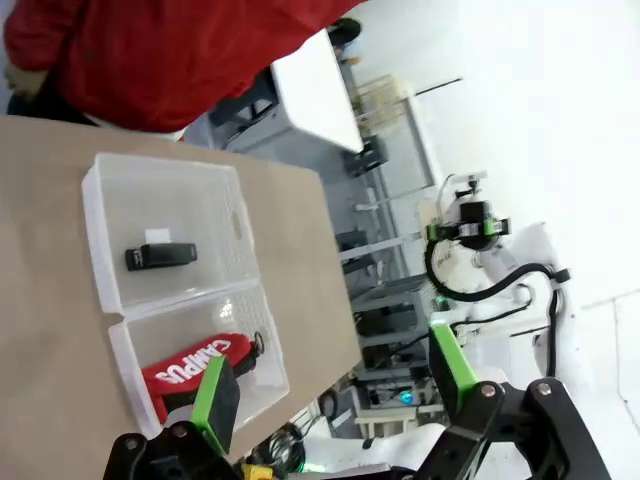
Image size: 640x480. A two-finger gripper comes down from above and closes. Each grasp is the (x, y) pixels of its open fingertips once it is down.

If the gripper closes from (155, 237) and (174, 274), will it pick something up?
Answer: Yes

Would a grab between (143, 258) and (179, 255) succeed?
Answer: No

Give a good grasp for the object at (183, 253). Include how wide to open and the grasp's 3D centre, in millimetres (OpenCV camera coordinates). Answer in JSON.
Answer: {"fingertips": [[151, 235], [172, 276]], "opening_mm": 72, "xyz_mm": [-246, 17, 531]}

